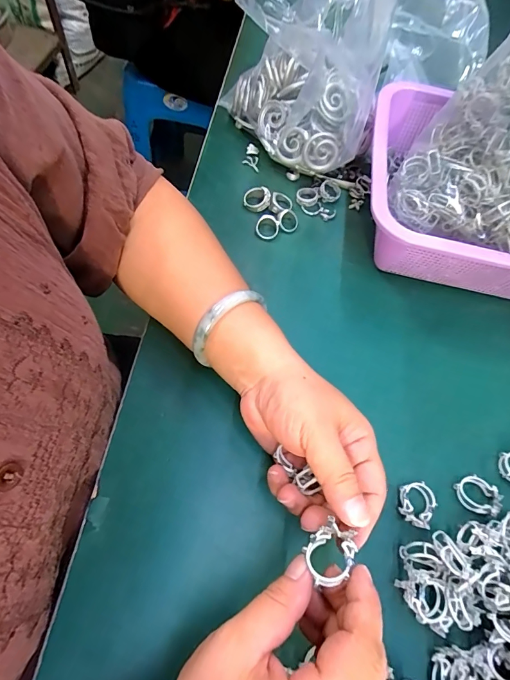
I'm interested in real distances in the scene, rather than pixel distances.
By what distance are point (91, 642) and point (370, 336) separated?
306mm

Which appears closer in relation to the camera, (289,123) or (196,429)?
(196,429)

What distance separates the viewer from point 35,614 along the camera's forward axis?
0.620ft

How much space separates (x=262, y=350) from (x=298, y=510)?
10.3 centimetres

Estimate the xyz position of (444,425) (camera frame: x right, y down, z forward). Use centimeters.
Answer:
(16.3, 7.3, 32.6)

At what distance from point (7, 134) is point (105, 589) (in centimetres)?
27.1

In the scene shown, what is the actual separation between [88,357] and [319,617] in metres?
0.199

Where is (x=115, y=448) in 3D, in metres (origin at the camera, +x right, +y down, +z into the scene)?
(-0.104, 0.081, 0.281)

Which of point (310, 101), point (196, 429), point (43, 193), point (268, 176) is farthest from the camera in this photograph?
point (268, 176)

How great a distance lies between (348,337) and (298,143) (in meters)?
0.217

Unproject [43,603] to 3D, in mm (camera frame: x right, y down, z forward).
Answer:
(-111, 137, 197)

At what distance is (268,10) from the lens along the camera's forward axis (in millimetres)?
306

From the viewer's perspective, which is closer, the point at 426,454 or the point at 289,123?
the point at 426,454

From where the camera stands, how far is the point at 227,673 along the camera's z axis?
164 millimetres

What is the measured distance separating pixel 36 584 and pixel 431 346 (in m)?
0.343

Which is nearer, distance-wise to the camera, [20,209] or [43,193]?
[20,209]

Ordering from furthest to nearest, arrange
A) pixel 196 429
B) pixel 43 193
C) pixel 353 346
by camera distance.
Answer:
pixel 353 346 → pixel 196 429 → pixel 43 193

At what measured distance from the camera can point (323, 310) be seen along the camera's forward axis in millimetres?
357

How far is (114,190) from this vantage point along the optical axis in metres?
0.250

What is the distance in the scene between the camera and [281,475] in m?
0.245

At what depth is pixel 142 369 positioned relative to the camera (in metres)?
0.308

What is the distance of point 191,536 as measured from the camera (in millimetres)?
264

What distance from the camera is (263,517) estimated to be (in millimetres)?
274
